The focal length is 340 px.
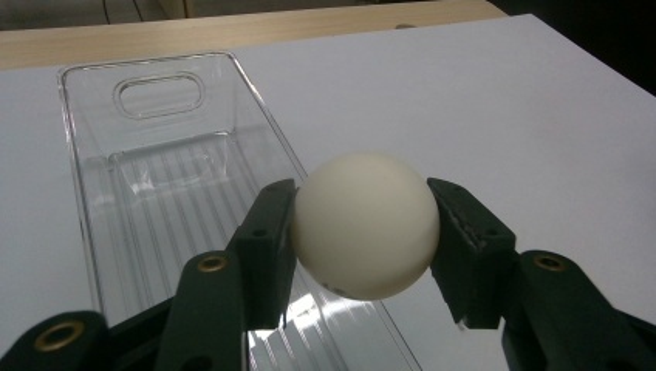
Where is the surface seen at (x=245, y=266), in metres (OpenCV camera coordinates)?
(-0.018, 0.018, 0.075)

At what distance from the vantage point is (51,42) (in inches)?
13.10

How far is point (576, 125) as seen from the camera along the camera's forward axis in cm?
39.2

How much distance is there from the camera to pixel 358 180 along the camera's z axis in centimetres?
6.9

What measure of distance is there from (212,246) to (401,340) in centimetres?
13.4

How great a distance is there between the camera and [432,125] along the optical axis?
34.0cm

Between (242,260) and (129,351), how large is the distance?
0.026 m

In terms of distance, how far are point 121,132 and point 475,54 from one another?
428 millimetres

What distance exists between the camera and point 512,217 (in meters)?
0.287

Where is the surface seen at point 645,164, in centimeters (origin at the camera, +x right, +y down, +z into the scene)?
(35.5, -2.4, 37.2)

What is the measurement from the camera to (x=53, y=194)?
220 millimetres

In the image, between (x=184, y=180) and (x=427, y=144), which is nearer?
(x=184, y=180)

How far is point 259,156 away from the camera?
10.70 inches

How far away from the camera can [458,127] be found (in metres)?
0.347

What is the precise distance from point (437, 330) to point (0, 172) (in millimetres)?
305

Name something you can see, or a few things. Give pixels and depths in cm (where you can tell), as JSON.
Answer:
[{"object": "white ball", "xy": [365, 224], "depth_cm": 6.7}, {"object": "clear bin", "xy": [155, 178]}]

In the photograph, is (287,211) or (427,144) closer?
(287,211)
